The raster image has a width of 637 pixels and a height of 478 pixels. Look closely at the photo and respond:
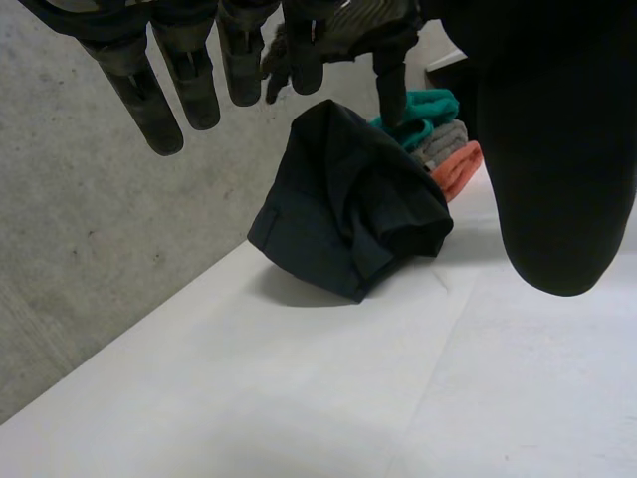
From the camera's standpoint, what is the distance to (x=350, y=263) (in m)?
0.444

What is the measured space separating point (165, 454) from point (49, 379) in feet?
1.150

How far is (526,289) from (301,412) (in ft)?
0.753

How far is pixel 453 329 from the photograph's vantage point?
34.7 centimetres

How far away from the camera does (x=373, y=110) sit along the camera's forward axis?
1.318 meters

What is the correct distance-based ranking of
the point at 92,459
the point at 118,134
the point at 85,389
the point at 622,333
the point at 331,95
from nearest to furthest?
the point at 622,333 < the point at 92,459 < the point at 85,389 < the point at 118,134 < the point at 331,95

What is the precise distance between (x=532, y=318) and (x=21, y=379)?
651 mm

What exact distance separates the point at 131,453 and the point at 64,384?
0.919 feet

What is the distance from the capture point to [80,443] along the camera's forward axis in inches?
16.03

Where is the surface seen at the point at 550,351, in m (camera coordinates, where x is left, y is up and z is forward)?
(-0.170, -0.080, 0.285)

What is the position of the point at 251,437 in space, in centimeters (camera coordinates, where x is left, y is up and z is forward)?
(5.6, -16.1, 32.0)

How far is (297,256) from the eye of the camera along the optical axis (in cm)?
47.0

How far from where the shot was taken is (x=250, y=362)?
41.7 centimetres

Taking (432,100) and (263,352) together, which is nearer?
(263,352)

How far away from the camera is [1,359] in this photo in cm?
53.1

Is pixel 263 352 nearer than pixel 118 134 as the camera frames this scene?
Yes

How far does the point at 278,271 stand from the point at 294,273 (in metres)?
0.150

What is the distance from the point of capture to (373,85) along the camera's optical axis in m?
1.327

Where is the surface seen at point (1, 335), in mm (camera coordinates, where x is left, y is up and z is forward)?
(436, -127, 532)

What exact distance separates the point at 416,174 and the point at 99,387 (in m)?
0.483

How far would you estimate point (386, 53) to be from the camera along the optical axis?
320mm

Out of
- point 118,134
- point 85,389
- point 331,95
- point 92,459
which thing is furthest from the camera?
point 331,95

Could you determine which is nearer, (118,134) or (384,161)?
(384,161)
